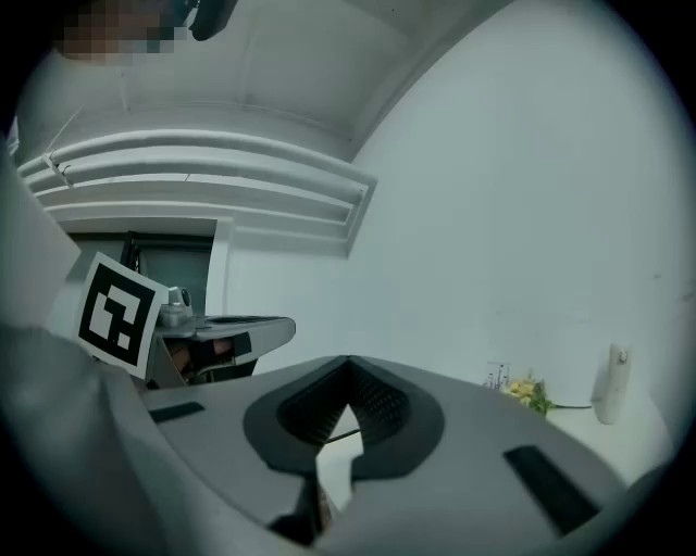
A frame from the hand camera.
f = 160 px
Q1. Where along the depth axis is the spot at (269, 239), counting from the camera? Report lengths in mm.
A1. About 1084 millimeters from the camera.

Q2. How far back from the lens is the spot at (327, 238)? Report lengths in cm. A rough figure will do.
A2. Around 135 centimeters.

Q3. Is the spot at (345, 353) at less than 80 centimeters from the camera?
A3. no

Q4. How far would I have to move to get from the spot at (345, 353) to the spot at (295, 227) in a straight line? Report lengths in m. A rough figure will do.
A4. Close to 1.06 meters.

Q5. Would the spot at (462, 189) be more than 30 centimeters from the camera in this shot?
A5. yes

